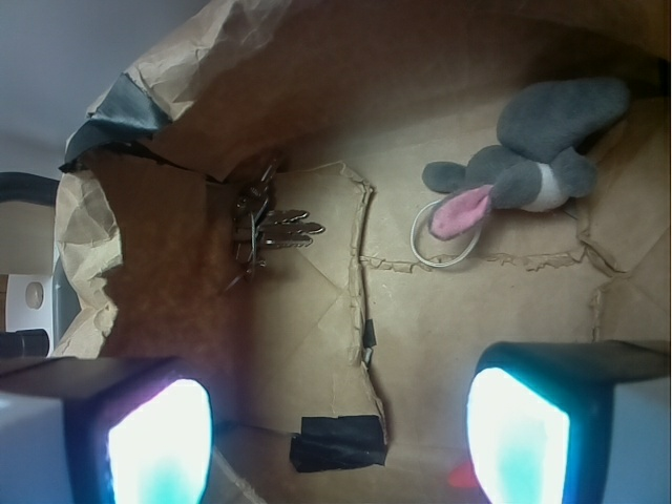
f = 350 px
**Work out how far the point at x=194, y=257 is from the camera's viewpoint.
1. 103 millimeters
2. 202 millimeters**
2

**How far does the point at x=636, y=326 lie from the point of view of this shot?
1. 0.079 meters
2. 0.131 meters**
2

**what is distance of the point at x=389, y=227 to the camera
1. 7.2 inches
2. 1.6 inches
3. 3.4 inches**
1

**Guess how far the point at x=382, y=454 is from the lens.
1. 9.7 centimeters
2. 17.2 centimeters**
2

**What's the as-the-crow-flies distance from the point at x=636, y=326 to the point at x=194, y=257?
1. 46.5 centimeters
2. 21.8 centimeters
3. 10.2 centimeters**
2

